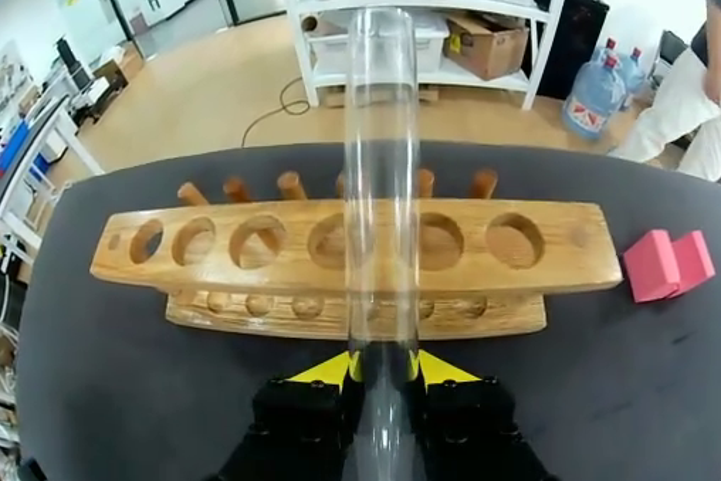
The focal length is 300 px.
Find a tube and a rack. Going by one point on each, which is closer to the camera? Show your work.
Tube: at (381, 85), depth ≈ 8.6 cm
Rack: at (305, 3), depth ≈ 89.5 cm
Comparison: 8.6 < 89.5
Answer: tube
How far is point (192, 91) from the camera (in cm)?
164.6
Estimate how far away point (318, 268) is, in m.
0.093
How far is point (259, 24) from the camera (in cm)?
214.5
